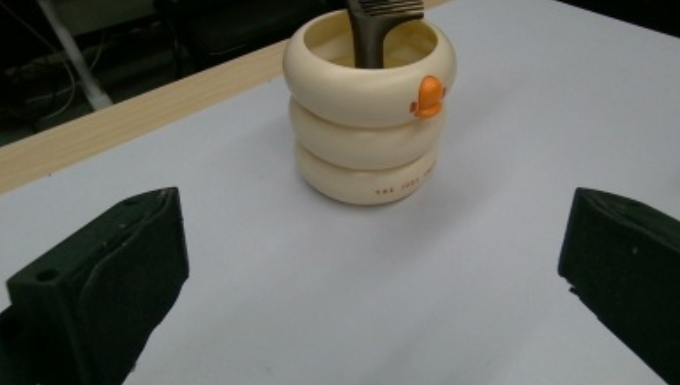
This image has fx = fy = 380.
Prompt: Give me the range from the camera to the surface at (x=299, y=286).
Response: around 22.1 cm

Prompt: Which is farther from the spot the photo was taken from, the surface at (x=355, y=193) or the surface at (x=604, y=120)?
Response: the surface at (x=604, y=120)

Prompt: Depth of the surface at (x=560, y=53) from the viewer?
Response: around 40.5 cm

